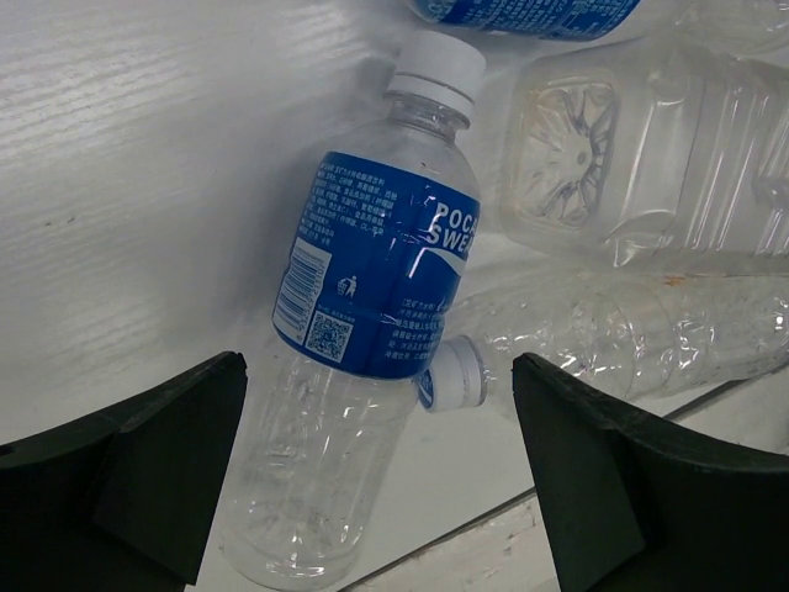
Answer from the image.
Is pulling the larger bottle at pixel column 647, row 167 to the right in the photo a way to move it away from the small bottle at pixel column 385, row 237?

Yes.

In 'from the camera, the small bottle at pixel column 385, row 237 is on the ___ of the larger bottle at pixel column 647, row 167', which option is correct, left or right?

Left.

